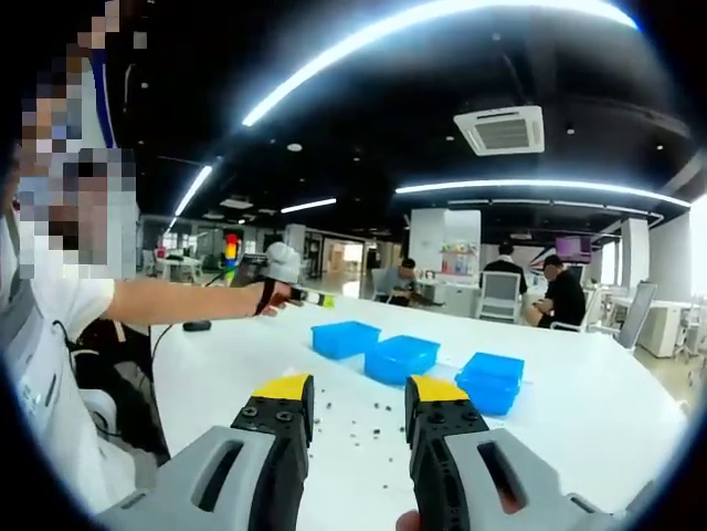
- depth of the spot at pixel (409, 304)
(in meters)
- 3.02 meters
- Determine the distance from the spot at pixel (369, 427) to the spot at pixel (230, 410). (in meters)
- 0.22 meters
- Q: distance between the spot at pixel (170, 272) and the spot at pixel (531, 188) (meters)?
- 8.22 meters
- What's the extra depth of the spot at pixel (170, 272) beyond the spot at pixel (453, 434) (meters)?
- 4.36 meters
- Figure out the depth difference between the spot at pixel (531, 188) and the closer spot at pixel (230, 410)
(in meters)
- 3.10 meters
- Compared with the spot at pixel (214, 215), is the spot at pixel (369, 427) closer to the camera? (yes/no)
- Yes
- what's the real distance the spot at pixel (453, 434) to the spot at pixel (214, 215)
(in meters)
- 6.51 meters
